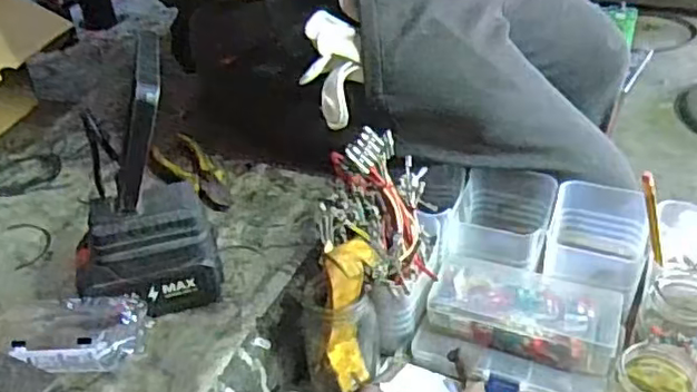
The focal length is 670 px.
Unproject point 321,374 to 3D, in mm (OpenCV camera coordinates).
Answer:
(-23, 153, 577)

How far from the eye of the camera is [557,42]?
0.883 m

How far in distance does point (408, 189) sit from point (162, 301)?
0.784ft

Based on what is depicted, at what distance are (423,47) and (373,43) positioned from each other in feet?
0.161

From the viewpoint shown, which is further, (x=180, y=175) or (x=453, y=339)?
(x=180, y=175)

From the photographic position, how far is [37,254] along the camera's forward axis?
0.653 meters

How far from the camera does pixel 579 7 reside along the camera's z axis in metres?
0.882

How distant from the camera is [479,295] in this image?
0.616 metres

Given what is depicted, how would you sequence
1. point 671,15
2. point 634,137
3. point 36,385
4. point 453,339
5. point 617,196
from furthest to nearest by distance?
1. point 671,15
2. point 634,137
3. point 617,196
4. point 453,339
5. point 36,385

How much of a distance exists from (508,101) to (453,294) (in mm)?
198

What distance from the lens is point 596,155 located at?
692 millimetres

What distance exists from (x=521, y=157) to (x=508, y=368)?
209mm

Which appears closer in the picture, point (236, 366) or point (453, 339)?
point (236, 366)

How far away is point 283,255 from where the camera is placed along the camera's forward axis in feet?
2.091

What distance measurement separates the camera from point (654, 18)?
2.213 meters

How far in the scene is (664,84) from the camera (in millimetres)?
1907

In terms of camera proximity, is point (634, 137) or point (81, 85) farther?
point (634, 137)

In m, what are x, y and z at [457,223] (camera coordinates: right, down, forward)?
(0.107, 0.027, 0.662)

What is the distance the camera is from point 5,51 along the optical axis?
2.402 feet

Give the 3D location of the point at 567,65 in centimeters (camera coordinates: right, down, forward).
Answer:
(29.3, -17.5, 89.9)

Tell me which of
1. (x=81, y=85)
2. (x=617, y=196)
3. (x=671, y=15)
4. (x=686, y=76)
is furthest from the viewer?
(x=671, y=15)

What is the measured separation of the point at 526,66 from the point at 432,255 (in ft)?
0.759

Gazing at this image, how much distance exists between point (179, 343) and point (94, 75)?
54.8cm
